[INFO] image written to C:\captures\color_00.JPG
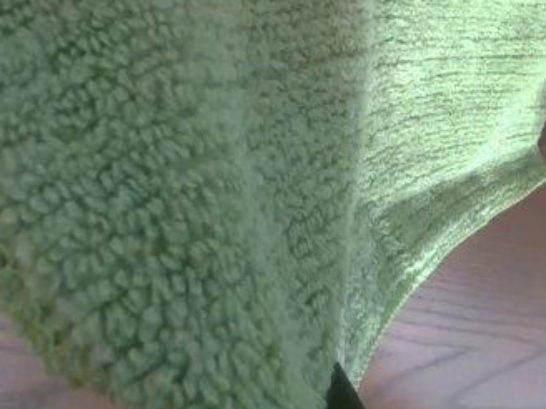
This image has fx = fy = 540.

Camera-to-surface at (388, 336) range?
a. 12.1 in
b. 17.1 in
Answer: a
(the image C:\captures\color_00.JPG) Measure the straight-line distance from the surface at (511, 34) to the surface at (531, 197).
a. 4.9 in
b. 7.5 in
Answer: a
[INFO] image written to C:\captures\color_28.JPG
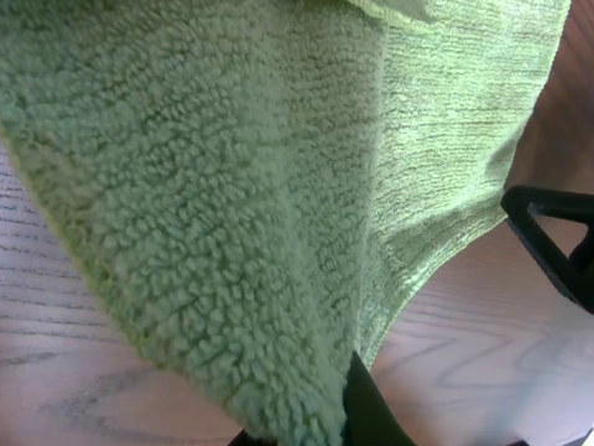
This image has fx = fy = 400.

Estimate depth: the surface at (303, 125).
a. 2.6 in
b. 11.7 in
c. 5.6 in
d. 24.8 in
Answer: c
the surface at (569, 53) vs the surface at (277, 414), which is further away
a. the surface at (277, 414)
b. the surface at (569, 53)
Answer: b
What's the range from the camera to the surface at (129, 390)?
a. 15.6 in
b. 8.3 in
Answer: b
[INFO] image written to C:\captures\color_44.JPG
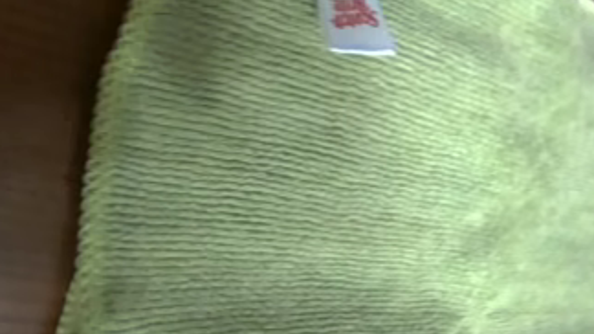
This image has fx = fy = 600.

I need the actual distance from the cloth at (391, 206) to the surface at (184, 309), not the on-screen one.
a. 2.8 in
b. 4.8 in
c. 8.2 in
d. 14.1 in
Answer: a
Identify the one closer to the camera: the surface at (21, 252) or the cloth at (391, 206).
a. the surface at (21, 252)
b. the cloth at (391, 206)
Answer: a
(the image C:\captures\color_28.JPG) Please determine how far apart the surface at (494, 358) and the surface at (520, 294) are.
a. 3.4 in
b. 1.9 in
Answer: a
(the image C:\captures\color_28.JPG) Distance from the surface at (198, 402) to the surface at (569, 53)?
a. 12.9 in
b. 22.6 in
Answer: a
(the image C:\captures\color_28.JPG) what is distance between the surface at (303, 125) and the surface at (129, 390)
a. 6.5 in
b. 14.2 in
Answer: a
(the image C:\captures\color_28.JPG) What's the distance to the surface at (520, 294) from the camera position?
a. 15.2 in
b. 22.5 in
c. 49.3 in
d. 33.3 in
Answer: a
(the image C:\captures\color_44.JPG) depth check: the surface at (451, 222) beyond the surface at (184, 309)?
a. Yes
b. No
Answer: a
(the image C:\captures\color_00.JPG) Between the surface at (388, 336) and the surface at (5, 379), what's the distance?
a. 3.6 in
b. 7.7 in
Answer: b
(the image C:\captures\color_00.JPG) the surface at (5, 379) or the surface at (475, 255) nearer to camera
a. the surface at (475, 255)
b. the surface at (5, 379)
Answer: b
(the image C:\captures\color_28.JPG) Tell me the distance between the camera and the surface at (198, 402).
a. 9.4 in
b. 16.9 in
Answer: a
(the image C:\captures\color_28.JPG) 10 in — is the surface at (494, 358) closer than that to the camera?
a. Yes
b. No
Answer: b
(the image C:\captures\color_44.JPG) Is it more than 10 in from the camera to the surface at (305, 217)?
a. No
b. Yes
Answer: a
